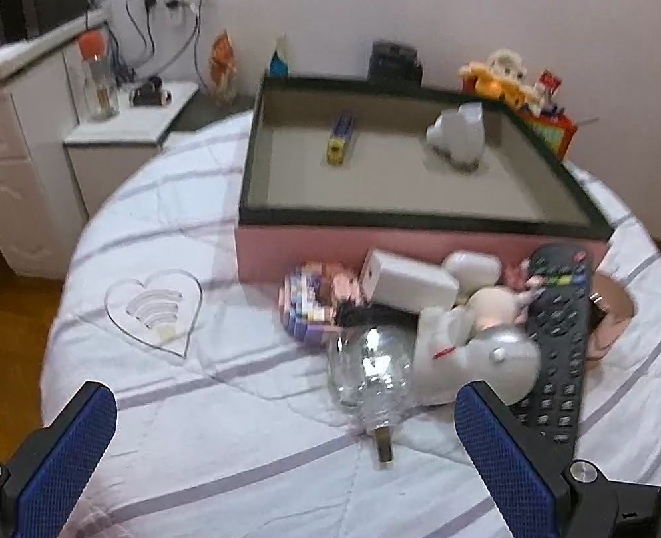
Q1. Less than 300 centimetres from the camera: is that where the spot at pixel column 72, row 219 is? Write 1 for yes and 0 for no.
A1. 1

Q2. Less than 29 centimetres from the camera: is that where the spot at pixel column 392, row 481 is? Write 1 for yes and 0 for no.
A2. 1

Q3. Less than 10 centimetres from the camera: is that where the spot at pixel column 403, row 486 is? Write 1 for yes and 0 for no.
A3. 0

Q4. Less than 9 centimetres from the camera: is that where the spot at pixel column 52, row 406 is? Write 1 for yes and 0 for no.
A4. 0

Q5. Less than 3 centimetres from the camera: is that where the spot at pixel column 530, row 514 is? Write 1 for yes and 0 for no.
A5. 0

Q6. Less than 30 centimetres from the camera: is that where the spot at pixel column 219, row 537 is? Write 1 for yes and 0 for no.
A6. 1

